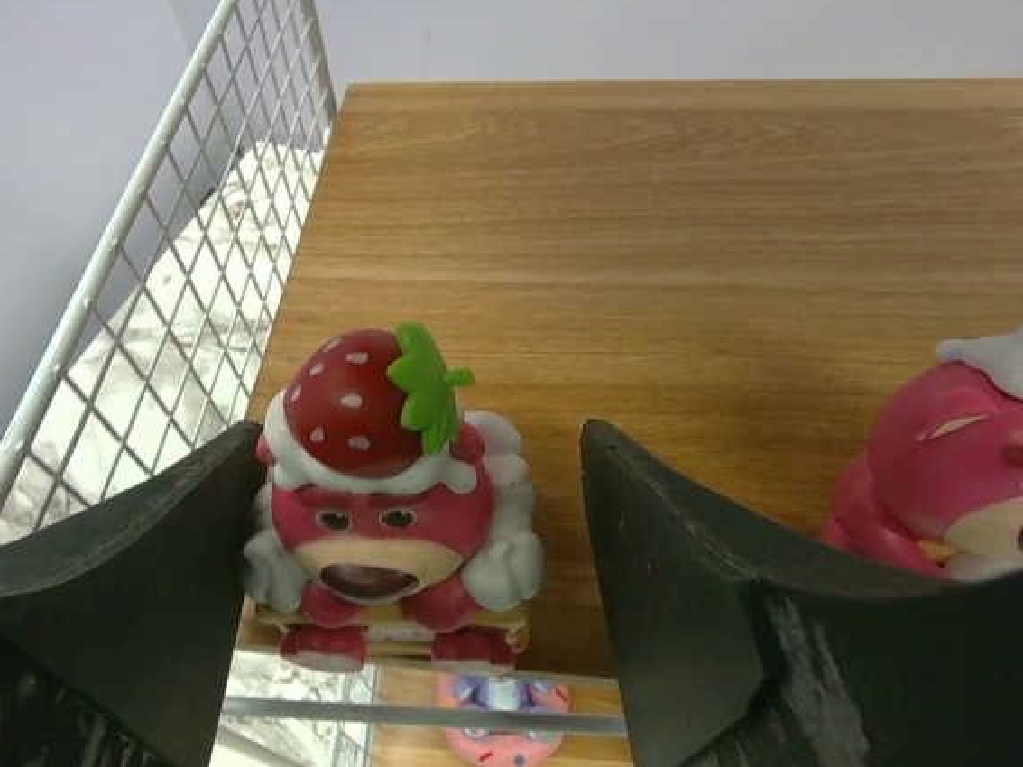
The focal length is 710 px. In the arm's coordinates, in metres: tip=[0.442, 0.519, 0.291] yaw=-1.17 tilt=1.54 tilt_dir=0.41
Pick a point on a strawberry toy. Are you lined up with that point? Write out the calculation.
Strawberry toy: at (396, 500)
Going straight down, the gripper lands at: (480, 682)
Offset right in the image: about 0.000 m
Offset up in the image: about -0.029 m (as if seen from straight overhead; perspective puts the point's pixel above the landing spot)
Image right, in the arm's axes = (cos(yaw), sin(yaw)) = (cos(-1.17), sin(-1.17)) = (0.390, -0.921)
Image up, in the arm's axes = (-sin(yaw), cos(yaw)) = (0.921, 0.390)
Move = offset right * image right + offset up * image up = 0.000 * (0.390, -0.921) + (-0.029) * (0.921, 0.390) = (-0.027, -0.011) m
Goal = tip + move = (0.442, 0.519) + (-0.027, -0.011) = (0.415, 0.508) m
Distance to move = sqrt((-0.027)^2 + (-0.011)^2) = 0.029 m
Lined up (within 0.02 m)? 0.029 >= 0.02, so no
